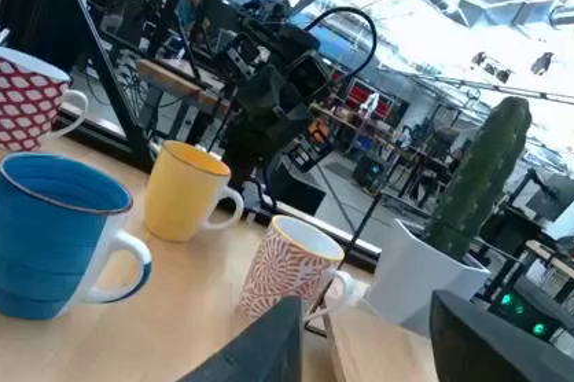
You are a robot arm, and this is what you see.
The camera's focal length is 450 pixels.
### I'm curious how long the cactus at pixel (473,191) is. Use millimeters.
~214 millimeters

